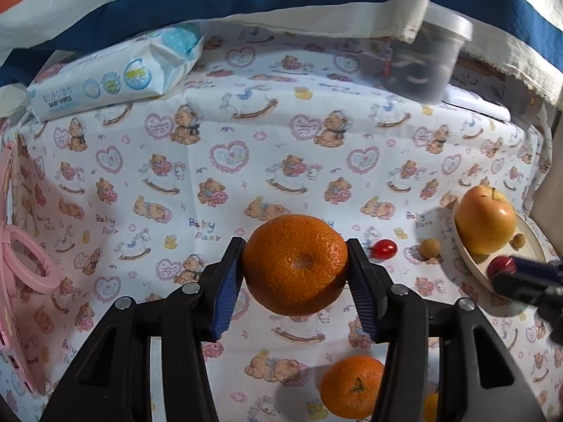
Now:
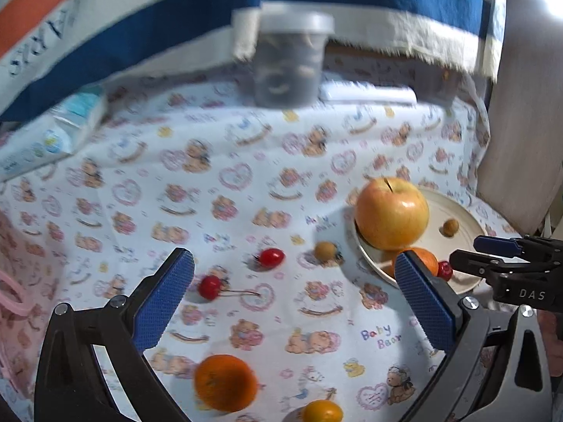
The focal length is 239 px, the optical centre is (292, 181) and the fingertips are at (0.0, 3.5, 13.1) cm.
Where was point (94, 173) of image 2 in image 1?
[190, 125]
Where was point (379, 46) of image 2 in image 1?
[495, 63]
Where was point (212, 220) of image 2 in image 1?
[322, 202]
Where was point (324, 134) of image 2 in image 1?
[446, 134]
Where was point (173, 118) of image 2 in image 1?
[302, 82]
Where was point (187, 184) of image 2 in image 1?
[310, 158]
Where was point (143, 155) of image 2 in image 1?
[269, 114]
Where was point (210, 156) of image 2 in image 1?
[346, 132]
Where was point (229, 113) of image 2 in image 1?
[369, 92]
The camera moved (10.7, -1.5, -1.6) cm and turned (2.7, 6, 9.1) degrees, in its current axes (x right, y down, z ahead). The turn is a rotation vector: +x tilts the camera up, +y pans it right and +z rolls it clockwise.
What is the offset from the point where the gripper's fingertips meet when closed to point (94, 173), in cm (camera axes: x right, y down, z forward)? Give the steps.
In image 1: (190, 125)
Lens distortion: too large to triangulate
Estimated depth ≈ 19.8 cm
Right of the camera ≈ -22.0 cm
Down from the camera ≈ -0.8 cm
Offset = (right, down, depth) - fingertips = (-22.0, -0.8, 19.8) - (0.0, 3.5, 13.1) = (-22.0, -4.3, 6.7) cm
Would closing now pinch that exact spot? no
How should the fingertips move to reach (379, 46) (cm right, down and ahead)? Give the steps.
In image 1: (495, 63)
Lens distortion: too large to triangulate
Estimated depth ≈ 24.0 cm
Right of the camera ≈ 10.4 cm
Down from the camera ≈ -16.2 cm
Offset = (right, down, depth) - fingertips = (10.4, -16.2, 24.0) - (0.0, 3.5, 13.1) = (10.4, -19.7, 10.9) cm
Would closing now pinch that exact spot? no
